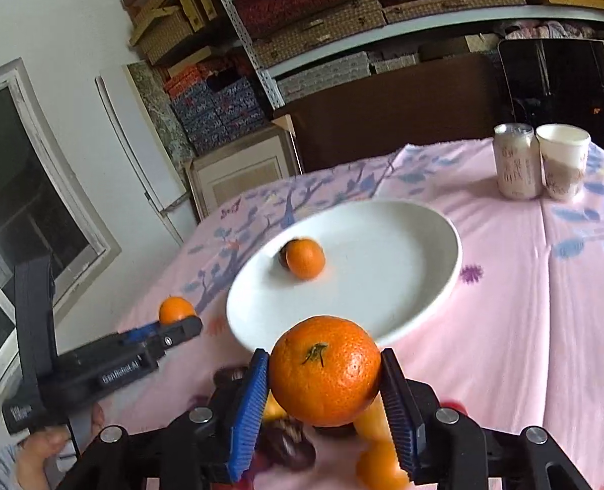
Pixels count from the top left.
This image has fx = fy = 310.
**Estimate how far from the lens the surface at (213, 130) is.**
About 1509 mm.

**What's the camera-distance offset of the surface at (148, 149) beyond the surface at (423, 435)?**
1337 mm.

**Give the 3D distance separating the surface at (214, 113) and the surface at (148, 149).**
Around 376 mm.

**The surface at (111, 345) is less than 100 mm from camera, true?**
no

**Along the viewing direction, how far away is the surface at (214, 113)?**
It's roughly 1448 mm from the lens.

**How much distance separates the camera from the surface at (479, 351)?**
201 mm, roughly.

**Checking: how far is the surface at (569, 242) from my camera right now?**
About 231 mm.

**Give an estimate of the distance between the surface at (479, 351) and the surface at (423, 435).**
Straight line: 177 mm.

